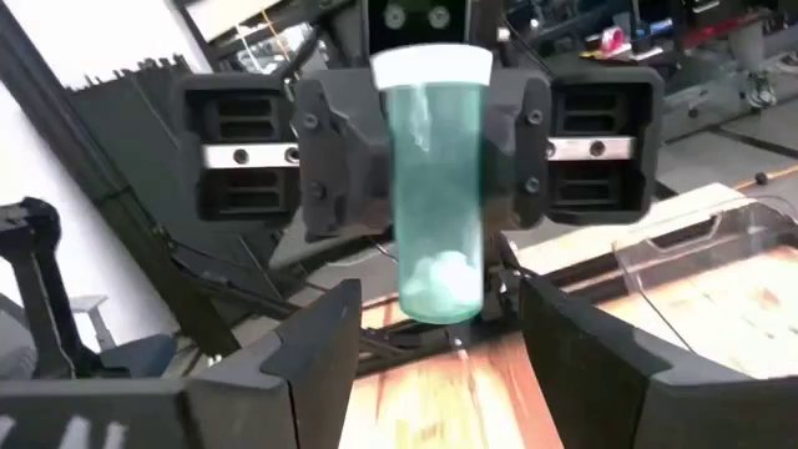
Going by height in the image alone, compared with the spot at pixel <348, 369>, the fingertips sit higher.
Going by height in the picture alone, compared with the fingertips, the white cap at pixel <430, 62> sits higher.
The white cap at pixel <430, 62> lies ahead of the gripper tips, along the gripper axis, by 22 mm.
